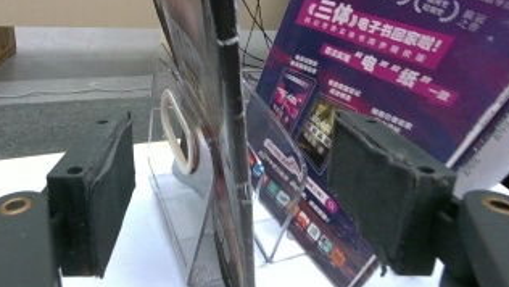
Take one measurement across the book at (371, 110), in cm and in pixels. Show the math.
Actual size ≈ 18.9 cm
Opposite edges: (264, 71), (471, 147)
Size in the image = sqrt((471 - 264)^2 + (147 - 71)^2) = 221 px
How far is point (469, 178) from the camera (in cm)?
28.3
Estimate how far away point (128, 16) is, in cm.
151.4
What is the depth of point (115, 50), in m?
2.08
